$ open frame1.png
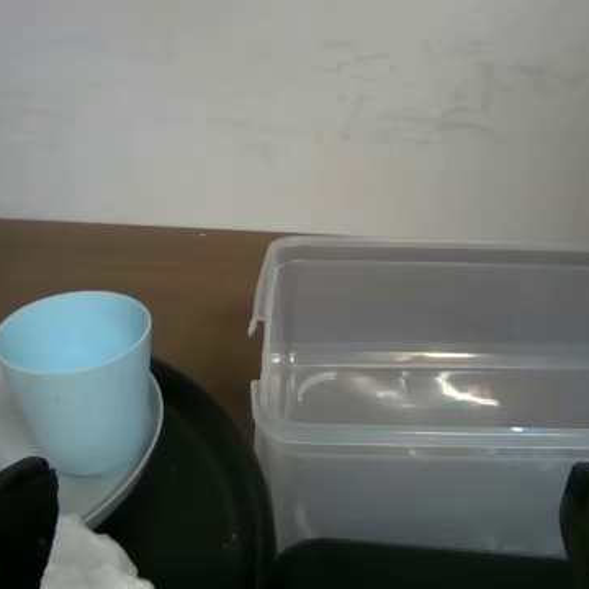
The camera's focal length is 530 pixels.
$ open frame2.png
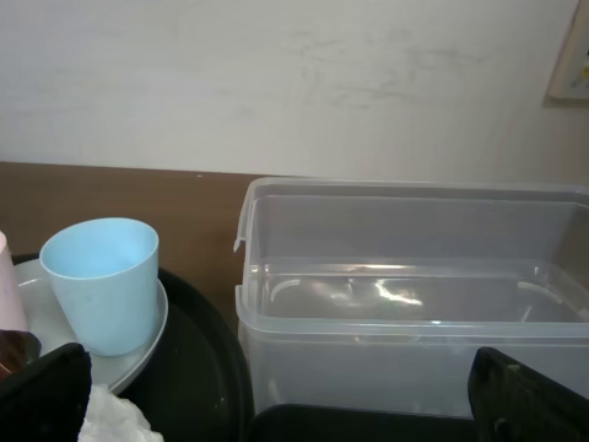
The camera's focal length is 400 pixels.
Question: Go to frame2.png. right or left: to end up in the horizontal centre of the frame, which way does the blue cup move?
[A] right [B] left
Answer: A

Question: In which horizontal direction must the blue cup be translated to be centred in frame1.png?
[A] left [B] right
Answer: B

